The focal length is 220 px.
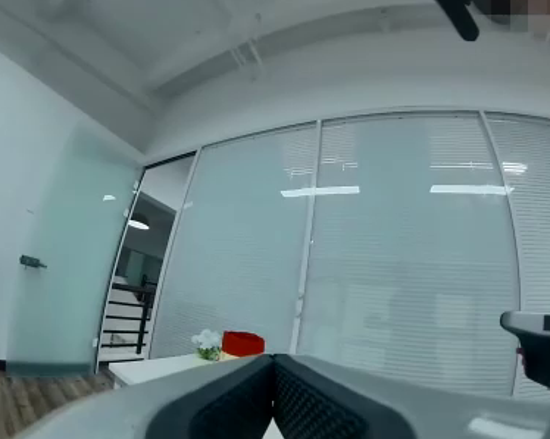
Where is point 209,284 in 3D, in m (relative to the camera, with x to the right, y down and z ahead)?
(-0.428, 0.415, 1.362)

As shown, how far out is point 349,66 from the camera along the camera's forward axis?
1636 mm

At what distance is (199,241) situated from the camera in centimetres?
153.3

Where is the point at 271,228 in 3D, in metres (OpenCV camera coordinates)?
(-0.022, 0.052, 1.343)

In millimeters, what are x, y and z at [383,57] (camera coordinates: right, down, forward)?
(869, -1348, 1546)

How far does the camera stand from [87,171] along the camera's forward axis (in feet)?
5.732

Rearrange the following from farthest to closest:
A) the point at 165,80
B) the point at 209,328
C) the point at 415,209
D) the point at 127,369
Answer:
the point at 165,80
the point at 209,328
the point at 415,209
the point at 127,369

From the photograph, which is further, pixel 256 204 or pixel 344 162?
pixel 256 204

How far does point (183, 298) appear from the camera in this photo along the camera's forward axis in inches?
55.16

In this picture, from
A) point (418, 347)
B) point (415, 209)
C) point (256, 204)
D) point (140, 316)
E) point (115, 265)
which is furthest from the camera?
point (140, 316)

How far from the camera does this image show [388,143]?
125.8 centimetres

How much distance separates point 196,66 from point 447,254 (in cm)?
291.1

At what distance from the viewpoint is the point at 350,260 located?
1.079 m

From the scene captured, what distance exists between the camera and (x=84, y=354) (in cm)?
151.6

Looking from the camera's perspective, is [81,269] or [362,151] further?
[81,269]

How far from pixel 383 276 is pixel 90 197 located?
8.108ft

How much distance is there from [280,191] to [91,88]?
88.76 inches

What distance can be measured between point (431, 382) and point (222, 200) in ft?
5.374

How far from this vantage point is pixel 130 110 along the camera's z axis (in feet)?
7.173

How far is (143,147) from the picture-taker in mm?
2368

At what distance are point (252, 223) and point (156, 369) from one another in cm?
96.8

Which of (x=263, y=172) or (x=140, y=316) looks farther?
(x=140, y=316)

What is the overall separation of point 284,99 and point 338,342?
5.906 ft
